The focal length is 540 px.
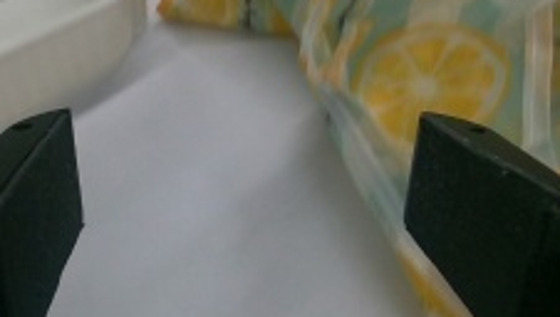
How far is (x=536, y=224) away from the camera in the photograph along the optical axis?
0.081m

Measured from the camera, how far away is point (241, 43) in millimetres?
247

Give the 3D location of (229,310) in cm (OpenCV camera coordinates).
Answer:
(-1.7, 5.0, 17.5)

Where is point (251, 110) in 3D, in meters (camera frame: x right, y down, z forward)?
(-0.013, -0.020, 0.226)

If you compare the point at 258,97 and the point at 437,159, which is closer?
the point at 437,159

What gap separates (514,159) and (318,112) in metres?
0.142

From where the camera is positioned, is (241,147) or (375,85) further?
(241,147)

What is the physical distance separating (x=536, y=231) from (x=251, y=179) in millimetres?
134

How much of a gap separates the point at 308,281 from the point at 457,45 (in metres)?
0.094

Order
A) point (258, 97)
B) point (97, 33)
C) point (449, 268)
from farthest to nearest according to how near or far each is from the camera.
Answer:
point (258, 97) > point (97, 33) > point (449, 268)

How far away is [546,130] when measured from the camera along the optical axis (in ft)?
0.562

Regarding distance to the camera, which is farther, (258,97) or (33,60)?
(258,97)

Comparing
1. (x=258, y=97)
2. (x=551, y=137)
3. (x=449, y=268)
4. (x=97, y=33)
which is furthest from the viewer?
(x=258, y=97)

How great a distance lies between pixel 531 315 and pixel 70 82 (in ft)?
0.602

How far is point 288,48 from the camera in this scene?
9.81 inches

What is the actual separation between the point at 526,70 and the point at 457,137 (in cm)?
9.6

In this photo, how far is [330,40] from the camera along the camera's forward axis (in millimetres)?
185

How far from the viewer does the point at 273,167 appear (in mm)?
210

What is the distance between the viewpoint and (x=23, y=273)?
2.99 inches

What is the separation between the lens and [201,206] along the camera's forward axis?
195mm

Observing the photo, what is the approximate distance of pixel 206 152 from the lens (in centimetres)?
21.0

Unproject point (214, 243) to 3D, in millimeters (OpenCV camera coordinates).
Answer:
(-24, 30, 188)

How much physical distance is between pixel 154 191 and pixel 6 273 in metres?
0.126
